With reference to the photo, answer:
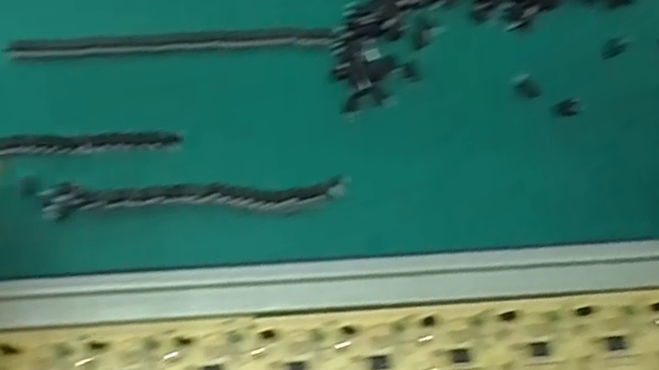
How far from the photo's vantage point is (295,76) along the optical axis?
0.329 metres

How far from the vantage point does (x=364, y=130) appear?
333 millimetres

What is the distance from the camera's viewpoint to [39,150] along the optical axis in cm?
31.0

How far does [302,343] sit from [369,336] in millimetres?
29

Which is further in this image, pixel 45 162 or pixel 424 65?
pixel 424 65

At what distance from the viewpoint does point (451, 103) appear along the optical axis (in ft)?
1.124

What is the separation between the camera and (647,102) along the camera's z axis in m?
0.352

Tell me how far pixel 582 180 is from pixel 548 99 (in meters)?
0.044

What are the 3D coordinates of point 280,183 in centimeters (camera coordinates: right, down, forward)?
(-2.2, -0.1, 32.2)

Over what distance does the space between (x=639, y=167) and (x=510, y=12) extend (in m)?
0.102

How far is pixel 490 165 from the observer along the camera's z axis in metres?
0.341

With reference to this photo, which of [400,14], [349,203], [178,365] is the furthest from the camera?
[400,14]

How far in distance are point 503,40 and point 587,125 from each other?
6.1cm

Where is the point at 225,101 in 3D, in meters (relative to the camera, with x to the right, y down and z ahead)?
(-0.049, -0.039, 0.329)

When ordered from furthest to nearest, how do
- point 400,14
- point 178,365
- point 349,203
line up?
1. point 400,14
2. point 349,203
3. point 178,365

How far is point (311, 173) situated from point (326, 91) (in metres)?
0.040

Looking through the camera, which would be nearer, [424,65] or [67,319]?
[67,319]

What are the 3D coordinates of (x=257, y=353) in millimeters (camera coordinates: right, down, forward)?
(-31, 71, 296)

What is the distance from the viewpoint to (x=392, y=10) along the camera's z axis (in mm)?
357

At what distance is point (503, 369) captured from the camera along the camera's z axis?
0.992ft

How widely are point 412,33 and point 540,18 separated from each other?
7.1 centimetres

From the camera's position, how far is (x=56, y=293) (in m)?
0.304

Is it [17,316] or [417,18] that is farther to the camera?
[417,18]
